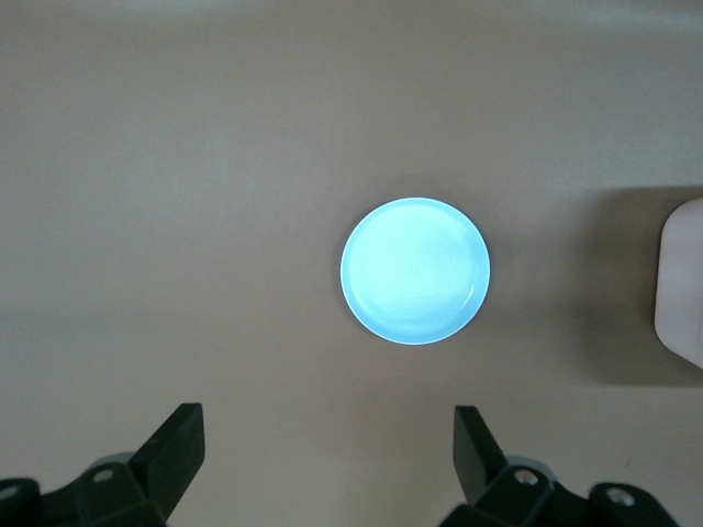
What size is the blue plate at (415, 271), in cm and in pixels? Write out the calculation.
Physical span ≈ 18.5 cm
Opposite edges: (341, 271), (490, 271)
Span in pixels = 490 - 341 = 149 px
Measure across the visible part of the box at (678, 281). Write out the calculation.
Physical span ≈ 17.4 cm
Opposite edges: (678, 208), (678, 355)
Span in pixels = 355 - 208 = 147 px
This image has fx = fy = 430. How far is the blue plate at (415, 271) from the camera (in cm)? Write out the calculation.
Depth = focal length * physical span / span in pixels = 430 * 18.5 / 149 = 53.4 cm
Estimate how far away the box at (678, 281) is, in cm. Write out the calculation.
Depth = focal length * physical span / span in pixels = 430 * 17.4 / 147 = 50.9 cm
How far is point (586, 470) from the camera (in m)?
0.573
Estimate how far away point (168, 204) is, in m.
0.549
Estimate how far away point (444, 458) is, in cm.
57.9
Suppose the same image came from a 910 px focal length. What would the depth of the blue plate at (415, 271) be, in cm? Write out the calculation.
Depth = focal length * physical span / span in pixels = 910 * 18.5 / 149 = 113.0 cm
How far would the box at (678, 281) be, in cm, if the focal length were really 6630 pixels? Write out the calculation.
Depth = focal length * physical span / span in pixels = 6630 * 17.4 / 147 = 784.8 cm
